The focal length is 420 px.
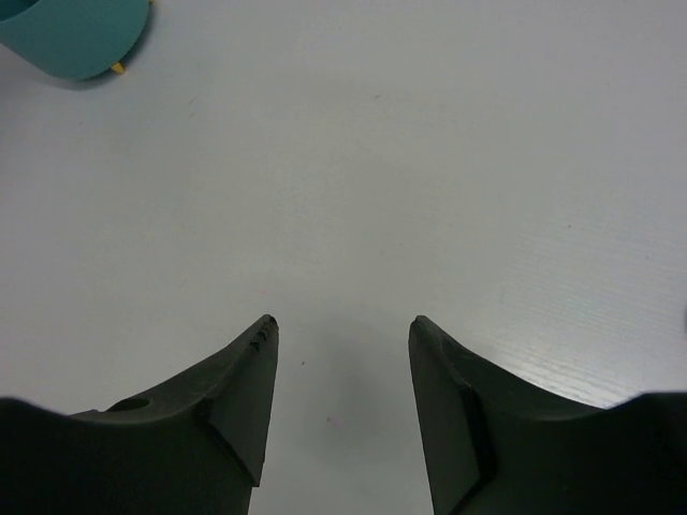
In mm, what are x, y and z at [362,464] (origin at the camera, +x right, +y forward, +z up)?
(9, 274, -133)

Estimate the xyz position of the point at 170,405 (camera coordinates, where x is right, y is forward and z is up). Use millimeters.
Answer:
(-32, 74, -26)

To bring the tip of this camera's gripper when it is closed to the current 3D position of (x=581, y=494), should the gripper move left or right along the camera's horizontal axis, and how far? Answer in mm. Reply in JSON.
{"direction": "right", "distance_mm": 27}

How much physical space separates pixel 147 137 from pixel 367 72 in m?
0.218

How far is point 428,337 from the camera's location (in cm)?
11.9

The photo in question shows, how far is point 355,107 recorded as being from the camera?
1.137ft

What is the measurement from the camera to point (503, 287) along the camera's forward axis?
279 mm

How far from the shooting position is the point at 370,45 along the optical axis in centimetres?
35.9

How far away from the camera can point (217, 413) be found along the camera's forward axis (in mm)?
77

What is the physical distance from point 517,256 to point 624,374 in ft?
0.305

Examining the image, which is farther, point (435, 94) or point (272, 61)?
point (272, 61)

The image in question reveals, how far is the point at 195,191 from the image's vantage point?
0.368 m

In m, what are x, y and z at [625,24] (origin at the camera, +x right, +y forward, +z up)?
(0.201, 0.304, 0.172)

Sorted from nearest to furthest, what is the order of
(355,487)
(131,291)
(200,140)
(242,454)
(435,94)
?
(242,454), (355,487), (435,94), (131,291), (200,140)

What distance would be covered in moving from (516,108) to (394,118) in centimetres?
9.1

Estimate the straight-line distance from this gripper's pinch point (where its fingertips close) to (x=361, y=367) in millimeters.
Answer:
151

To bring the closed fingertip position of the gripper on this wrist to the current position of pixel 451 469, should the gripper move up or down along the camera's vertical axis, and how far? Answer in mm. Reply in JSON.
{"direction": "down", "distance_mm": 21}

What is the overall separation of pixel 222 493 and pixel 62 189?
1.436 ft

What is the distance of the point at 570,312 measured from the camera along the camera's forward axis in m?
0.265

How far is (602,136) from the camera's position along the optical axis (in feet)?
0.943

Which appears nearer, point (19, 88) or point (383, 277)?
point (383, 277)

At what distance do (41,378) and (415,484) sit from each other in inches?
12.83

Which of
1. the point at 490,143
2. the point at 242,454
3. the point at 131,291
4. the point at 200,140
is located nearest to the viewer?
the point at 242,454

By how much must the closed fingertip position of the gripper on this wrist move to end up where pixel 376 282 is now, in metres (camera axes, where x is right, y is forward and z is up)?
(0.022, 0.155, 0.007)

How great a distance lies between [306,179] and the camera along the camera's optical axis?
1.120 ft

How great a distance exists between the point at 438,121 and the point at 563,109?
0.088 m
